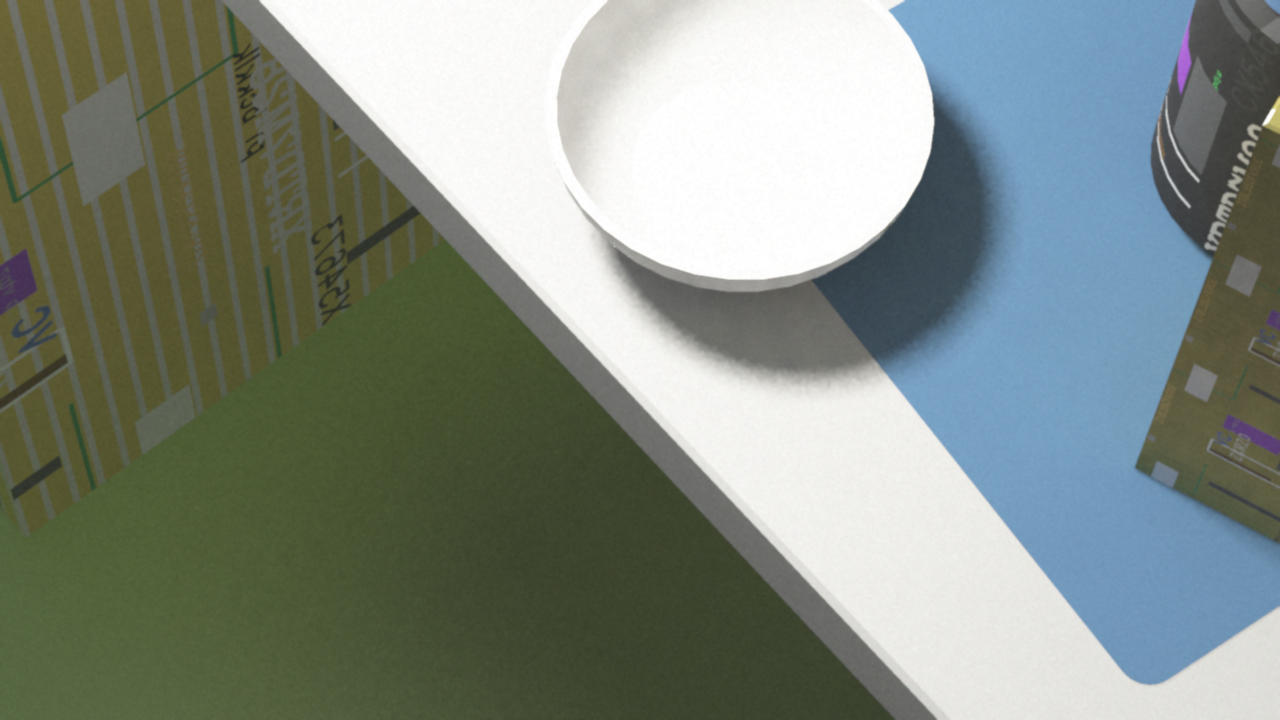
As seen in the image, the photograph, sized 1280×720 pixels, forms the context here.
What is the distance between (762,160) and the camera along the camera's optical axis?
0.962 meters

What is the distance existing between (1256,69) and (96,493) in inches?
45.24

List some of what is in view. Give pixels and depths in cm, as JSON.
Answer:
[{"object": "bowl", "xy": [739, 133], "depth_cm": 96.6}]

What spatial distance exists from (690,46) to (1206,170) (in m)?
0.156

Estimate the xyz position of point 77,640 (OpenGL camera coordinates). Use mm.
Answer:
(-316, -158, -1864)

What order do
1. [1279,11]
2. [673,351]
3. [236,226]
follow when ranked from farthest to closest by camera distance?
[236,226]
[673,351]
[1279,11]

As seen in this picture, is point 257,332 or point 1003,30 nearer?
point 1003,30

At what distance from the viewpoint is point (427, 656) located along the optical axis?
6.120 ft

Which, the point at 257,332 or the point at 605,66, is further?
the point at 257,332

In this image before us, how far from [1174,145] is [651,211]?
0.150 meters

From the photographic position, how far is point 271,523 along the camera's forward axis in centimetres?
190.0

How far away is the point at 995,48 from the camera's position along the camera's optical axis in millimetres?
987

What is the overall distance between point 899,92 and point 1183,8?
104mm

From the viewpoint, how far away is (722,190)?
3.140 feet

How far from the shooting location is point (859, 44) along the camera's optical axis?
95.9cm

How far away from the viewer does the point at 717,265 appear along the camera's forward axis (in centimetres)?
94.1

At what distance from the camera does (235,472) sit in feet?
6.281

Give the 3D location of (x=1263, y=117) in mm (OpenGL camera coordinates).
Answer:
(166, 65, -884)
